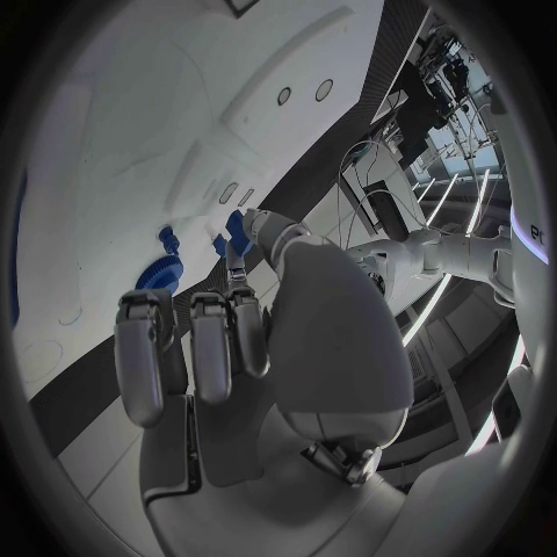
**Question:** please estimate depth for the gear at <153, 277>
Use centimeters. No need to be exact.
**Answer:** around 13 cm

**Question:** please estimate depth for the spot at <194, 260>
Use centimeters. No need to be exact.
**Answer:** around 22 cm

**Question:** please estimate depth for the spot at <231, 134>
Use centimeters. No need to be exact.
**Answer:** around 9 cm

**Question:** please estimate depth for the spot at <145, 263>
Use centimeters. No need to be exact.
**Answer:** around 12 cm

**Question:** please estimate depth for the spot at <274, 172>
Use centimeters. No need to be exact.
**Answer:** around 19 cm

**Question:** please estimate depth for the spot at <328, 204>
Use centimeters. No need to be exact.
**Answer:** around 123 cm

